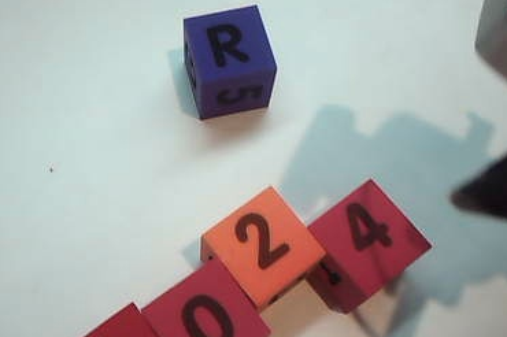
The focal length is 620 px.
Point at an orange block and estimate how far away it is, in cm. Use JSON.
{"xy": [261, 243], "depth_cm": 34.7}
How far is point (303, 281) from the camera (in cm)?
39.1
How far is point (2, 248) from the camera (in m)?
0.394
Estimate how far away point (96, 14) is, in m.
0.464
